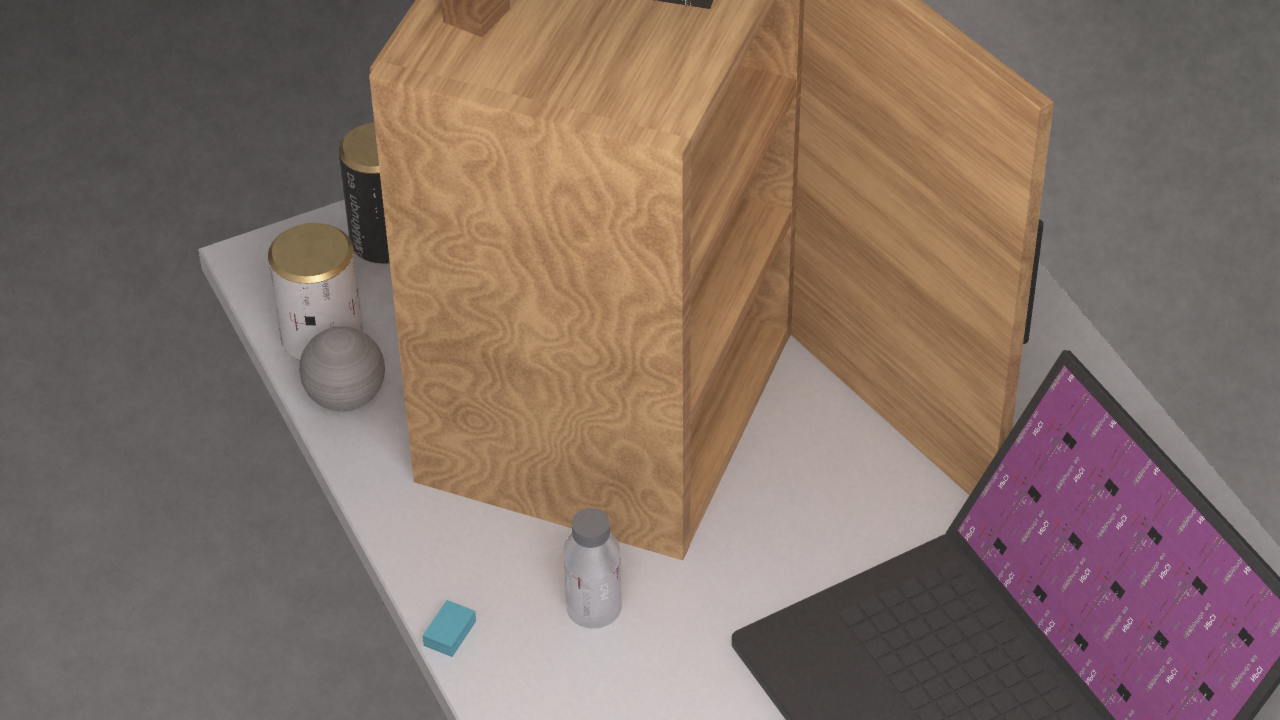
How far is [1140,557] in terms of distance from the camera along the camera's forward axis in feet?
7.121

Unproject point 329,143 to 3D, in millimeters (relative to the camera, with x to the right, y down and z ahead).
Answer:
(-402, -280, 3626)

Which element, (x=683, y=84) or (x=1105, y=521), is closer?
(x=683, y=84)

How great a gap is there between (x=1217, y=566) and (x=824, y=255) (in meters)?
0.456

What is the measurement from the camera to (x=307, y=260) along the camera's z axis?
241.5cm

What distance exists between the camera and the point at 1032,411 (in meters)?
2.259

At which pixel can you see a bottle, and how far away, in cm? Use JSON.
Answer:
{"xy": [592, 571], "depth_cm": 222.4}

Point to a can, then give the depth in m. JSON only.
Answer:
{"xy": [313, 283], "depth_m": 2.403}

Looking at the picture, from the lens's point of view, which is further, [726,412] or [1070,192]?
[1070,192]

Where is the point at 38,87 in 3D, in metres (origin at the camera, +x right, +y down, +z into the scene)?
(-0.797, -0.361, 3.708)

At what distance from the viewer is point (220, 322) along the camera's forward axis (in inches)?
134.20

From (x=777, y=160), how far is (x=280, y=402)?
19.41 inches

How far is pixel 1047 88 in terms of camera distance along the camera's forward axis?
3682mm

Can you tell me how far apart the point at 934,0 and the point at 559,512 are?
5.441 feet

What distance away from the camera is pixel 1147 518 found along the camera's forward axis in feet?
7.108

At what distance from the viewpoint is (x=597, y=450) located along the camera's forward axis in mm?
2264

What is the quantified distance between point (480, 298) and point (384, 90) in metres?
0.206

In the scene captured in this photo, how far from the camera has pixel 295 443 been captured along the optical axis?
3.273 meters
